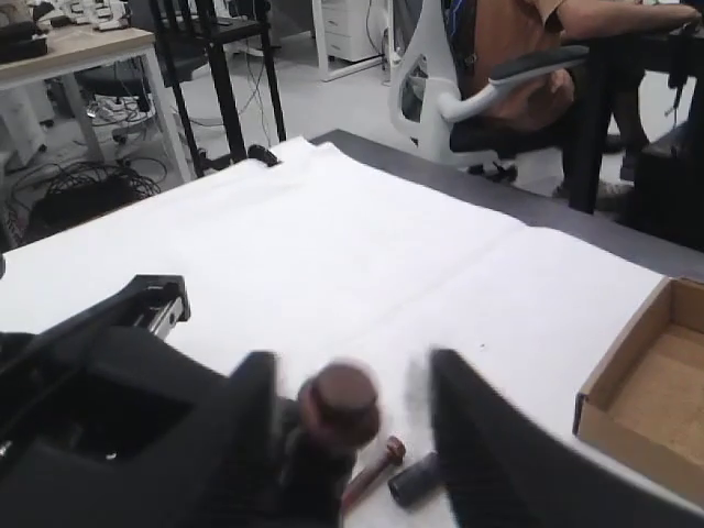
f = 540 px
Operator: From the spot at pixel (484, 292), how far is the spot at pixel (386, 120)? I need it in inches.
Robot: My estimate is 98.8 in.
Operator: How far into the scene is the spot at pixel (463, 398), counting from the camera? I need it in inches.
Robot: It's 3.7 in away.
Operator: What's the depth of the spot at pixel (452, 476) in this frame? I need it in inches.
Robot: The camera is 4.0 in from the spot at pixel (452, 476).
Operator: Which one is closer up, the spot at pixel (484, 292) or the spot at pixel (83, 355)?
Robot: The spot at pixel (83, 355), I think.
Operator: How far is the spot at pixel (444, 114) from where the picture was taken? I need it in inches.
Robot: Looks like 59.0 in.
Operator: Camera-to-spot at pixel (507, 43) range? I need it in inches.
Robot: 55.3 in.
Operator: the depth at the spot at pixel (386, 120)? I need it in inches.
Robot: The camera is 114.1 in from the spot at pixel (386, 120).
